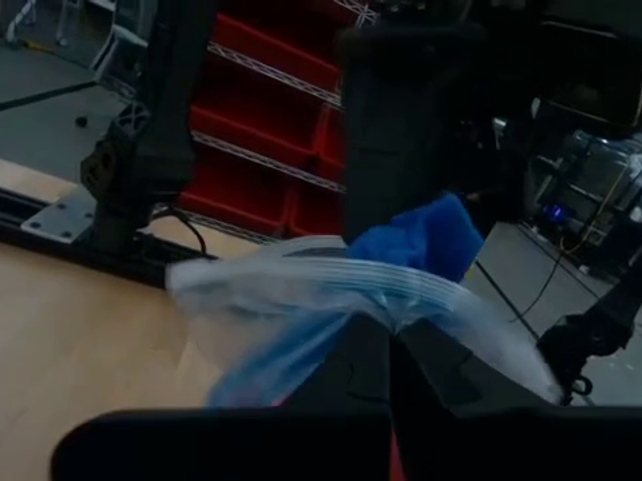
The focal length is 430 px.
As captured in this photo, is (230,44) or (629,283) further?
(230,44)

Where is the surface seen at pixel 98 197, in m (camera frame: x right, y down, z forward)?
(-0.224, -0.044, 0.452)

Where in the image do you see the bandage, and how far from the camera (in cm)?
(420, 241), 12.6 cm

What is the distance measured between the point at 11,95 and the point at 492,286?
3.41 m

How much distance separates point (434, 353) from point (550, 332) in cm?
61.7

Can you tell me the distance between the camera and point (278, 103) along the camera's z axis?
6.242ft

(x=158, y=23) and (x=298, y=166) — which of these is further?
(x=298, y=166)

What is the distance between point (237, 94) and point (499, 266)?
2.59 metres

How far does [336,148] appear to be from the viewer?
1.83 meters

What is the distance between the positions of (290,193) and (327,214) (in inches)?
7.36

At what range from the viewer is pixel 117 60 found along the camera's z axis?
2.56 meters

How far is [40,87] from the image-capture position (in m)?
3.14

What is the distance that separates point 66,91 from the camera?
10.860ft

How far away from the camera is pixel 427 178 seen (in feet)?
0.56

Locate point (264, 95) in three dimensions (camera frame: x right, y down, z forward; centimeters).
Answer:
(-24.3, -62.8, 189.6)

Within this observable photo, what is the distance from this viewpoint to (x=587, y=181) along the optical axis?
3994 millimetres

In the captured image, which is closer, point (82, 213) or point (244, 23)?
point (82, 213)

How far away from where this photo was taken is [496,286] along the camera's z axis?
310.3cm
